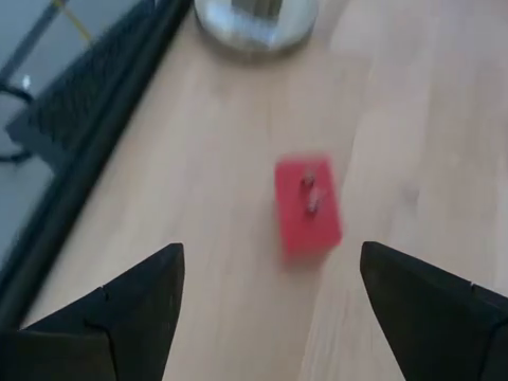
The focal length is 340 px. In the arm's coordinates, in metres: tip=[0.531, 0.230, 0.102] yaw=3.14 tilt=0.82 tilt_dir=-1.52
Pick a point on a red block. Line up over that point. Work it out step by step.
Red block: at (308, 206)
Going straight down, the gripper lands at: (267, 303)
Offset right in the picture ≈ 0.019 m
Offset up in the picture ≈ 0.034 m
Picture right, in the arm's axes = (cos(yaw), sin(yaw)) = (cos(3.14), sin(3.14)) = (-1.000, 0.002)
Picture up, in the arm's axes = (-sin(yaw), cos(yaw)) = (-0.002, -1.000)
Move = offset right × picture right + offset up × picture up = 0.019 × (-1.000, 0.002) + 0.034 × (-0.002, -1.000) = (-0.019, -0.034) m
New position = tip + move = (0.531, 0.230) + (-0.019, -0.034) = (0.512, 0.196) m
Distance to move = √((-0.019)² + (-0.034)²) = 0.039 m
Lined up already (within 0.02 m)? 0.039 ≥ 0.02, so no
